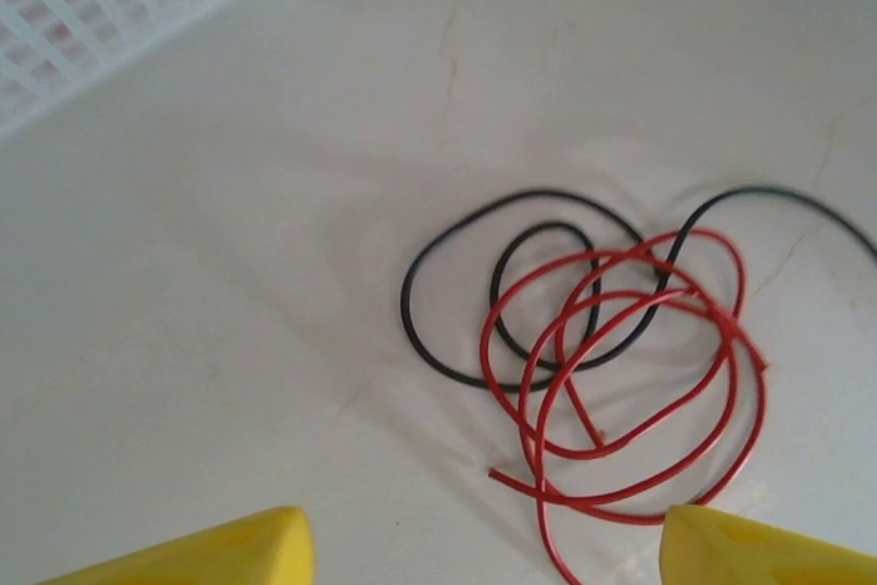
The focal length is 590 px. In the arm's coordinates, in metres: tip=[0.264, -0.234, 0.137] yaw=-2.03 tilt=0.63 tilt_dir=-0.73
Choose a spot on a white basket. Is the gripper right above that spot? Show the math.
White basket: pixel (75, 18)
Spot straight below the gripper: (426, 468)
Gap right in the picture ≈ -0.105 m
Gap up in the picture ≈ 0.134 m
Picture right, in the arm's axes = (cos(yaw), sin(yaw)) = (cos(-2.03), sin(-2.03)) = (-0.443, -0.896)
Picture up, in the arm's axes = (-sin(yaw), cos(yaw)) = (0.896, -0.443)
Move = gap right * picture right + gap up * picture up = -0.105 * (-0.443, -0.896) + 0.134 * (0.896, -0.443) = (0.167, 0.035) m
New position = tip + move = (0.264, -0.234) + (0.167, 0.035) = (0.431, -0.199) m
Distance to move = sqrt(0.167^2 + 0.035^2) = 0.171 m
Lined up (within 0.02 m)? 0.171 >= 0.02, so no
